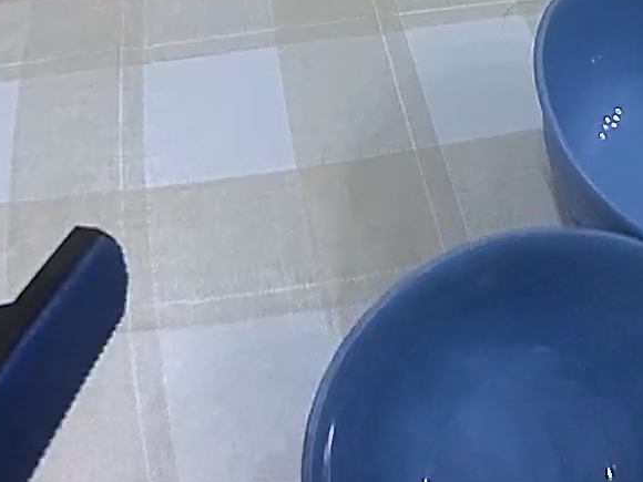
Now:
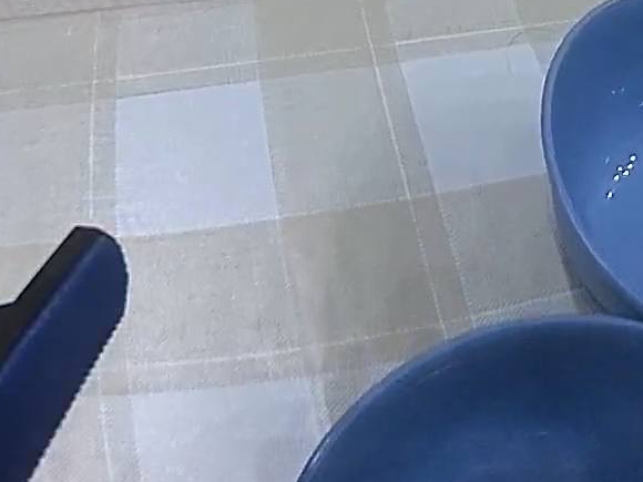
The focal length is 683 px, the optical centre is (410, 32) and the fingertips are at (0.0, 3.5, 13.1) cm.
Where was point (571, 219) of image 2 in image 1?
[567, 155]
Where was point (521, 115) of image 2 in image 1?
[517, 76]
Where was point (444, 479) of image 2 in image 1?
[446, 390]
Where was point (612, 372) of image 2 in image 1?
[602, 287]
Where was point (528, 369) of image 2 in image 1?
[521, 284]
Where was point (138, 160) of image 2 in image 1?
[164, 118]
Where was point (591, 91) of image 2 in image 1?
[579, 48]
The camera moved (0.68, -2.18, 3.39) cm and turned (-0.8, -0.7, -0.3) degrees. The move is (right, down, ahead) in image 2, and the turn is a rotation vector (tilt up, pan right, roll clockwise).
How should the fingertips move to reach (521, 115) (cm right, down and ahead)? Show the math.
Match in image 1: (517, 76)
Lens distortion: small
Corrected for the turn = (517, 76) rotated by (0.8, 0.7, 0.3) degrees = (525, 67)
Shift in y = 67 − 115 = -48 px
Pixels from centre = 67 − 32 = 35 px
Depth = (focal length × move down − pixels from centre × move ahead) / shift = (683 × (-2.18) − 35 × 3.39) / (-48) = (-1488.94 − 118.65) / (-48) = -1607.59 / (-48) = 33.5 cm
Right of the camera ≈ 5.6 cm
Down from the camera ≈ 4.2 cm
Offset = (right, down, depth) − fingertips = (5.6, 4.2, 33.5) − (0.0, 3.5, 13.1) = (5.6, 0.7, 20.4) cm
Between the fingers? no
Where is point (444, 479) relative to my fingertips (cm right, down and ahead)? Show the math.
Match in image 1: (446, 390)
Lens distortion: too large to triangulate
Depth by eye ≈ 19.8 cm
Right of the camera ≈ 1.2 cm
Down from the camera ≈ 15.4 cm
Offset = (right, down, depth) − fingertips = (1.2, 15.4, 19.8) − (0.0, 3.5, 13.1) = (1.2, 11.9, 6.7) cm
Between the fingers? no
